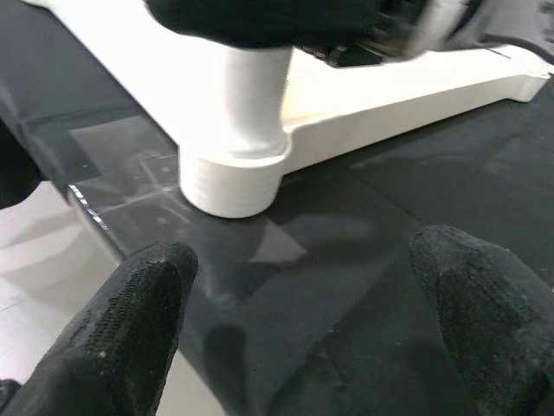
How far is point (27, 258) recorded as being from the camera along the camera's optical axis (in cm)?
88.3

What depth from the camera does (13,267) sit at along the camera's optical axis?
2.816ft

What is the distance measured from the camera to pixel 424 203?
24.0 cm

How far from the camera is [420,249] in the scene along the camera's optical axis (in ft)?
0.315

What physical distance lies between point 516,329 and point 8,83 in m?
0.294

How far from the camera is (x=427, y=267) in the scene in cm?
9.1

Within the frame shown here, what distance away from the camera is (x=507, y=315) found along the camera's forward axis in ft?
0.213

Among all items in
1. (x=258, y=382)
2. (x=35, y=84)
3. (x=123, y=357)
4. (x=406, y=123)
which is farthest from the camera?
(x=406, y=123)

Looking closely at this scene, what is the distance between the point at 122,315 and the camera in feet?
0.216

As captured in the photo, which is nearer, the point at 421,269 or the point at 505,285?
the point at 505,285

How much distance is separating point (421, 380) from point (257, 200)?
0.360 feet

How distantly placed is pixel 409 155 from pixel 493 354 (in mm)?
237

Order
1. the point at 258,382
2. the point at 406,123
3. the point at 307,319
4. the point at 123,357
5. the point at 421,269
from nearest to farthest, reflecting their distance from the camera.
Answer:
the point at 123,357
the point at 421,269
the point at 258,382
the point at 307,319
the point at 406,123

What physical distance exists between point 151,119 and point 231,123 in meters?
0.100

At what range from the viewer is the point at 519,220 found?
9.91 inches

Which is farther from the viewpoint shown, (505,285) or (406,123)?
(406,123)

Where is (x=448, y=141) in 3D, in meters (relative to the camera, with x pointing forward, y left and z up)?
(0.322, -0.152, 0.061)

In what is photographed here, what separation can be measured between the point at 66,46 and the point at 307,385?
1.012 feet

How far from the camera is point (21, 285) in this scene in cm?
83.0

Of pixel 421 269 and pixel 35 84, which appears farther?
pixel 35 84

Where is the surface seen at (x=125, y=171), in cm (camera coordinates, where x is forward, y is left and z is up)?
(19.3, 8.8, 2.0)

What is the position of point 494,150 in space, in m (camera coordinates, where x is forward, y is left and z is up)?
(0.332, -0.201, 0.054)

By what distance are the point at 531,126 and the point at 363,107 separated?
29.6 cm
